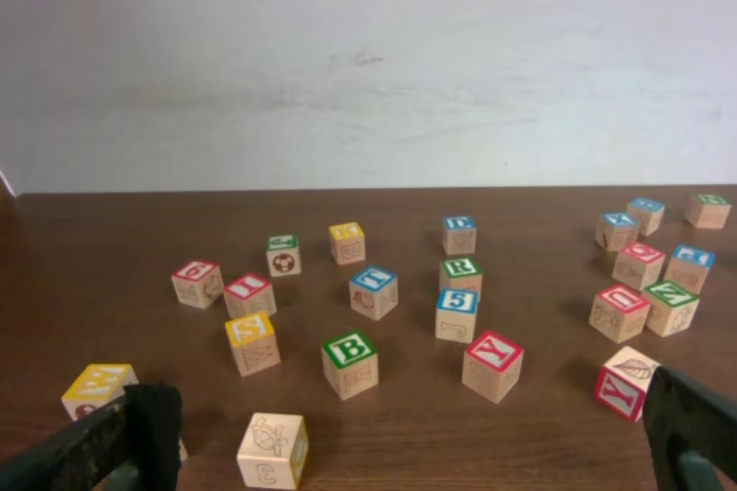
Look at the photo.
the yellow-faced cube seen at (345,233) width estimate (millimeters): 34
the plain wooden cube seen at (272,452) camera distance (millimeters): 237
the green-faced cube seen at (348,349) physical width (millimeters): 37
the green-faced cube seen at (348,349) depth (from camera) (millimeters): 304
